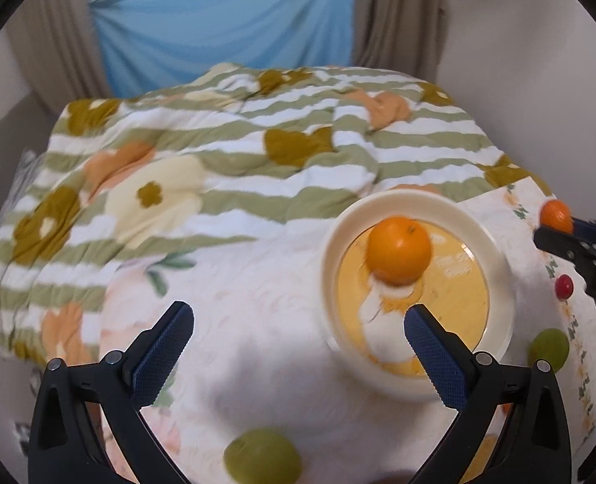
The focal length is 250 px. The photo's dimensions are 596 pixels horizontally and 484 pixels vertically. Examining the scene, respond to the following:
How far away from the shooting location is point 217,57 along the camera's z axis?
977 mm

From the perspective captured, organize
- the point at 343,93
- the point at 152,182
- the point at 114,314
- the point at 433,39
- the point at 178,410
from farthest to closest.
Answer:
the point at 433,39 > the point at 343,93 > the point at 152,182 > the point at 114,314 > the point at 178,410

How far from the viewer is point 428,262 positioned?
19.4 cm

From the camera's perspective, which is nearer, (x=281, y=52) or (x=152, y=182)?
(x=152, y=182)

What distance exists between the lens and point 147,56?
84.5cm

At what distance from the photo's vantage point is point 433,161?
0.577m

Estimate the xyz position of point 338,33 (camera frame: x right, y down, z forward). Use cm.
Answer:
(21.2, -110.0, 97.7)

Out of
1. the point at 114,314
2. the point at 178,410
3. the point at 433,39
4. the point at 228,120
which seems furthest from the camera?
the point at 433,39

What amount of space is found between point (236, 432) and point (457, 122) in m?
0.972

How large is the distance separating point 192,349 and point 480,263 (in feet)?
0.985

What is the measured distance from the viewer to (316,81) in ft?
2.597

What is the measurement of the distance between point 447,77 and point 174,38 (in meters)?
1.381

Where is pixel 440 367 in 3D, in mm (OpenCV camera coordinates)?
(51, 46, 72)

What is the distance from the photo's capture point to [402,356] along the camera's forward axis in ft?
0.599

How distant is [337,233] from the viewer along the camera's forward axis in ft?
0.724

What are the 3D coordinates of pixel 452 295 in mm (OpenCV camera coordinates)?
(150, 54, 207)

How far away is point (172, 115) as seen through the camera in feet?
2.001

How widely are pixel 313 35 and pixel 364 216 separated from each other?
127.6 cm

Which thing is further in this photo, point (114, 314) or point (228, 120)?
point (228, 120)

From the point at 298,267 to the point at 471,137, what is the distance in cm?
78.1

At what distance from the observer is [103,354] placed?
184 mm

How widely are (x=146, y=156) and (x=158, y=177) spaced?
0.543 ft

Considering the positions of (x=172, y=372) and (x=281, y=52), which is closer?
(x=172, y=372)
